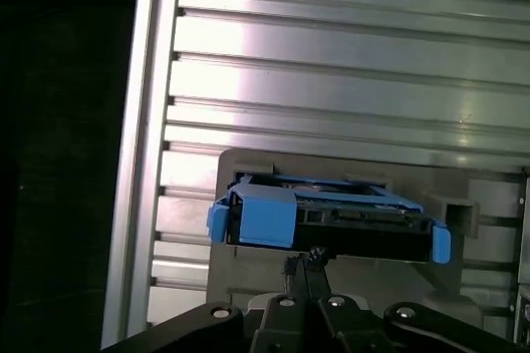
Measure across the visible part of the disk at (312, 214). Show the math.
Real size: about 11.3 cm
Endpoints: (211, 206), (448, 227)
Size in the image = sqrt((448 - 211)^2 + (227 - 206)^2) = 238 px
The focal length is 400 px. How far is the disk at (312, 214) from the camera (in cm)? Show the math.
Depth = focal length * real size / size in the image = 400 * 11.3 / 238 = 19.0 cm
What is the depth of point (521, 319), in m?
0.33
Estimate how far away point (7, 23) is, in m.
1.14
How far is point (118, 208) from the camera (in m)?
0.34
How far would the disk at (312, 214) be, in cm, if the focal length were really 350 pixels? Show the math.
Depth = focal length * real size / size in the image = 350 * 11.3 / 238 = 16.6 cm
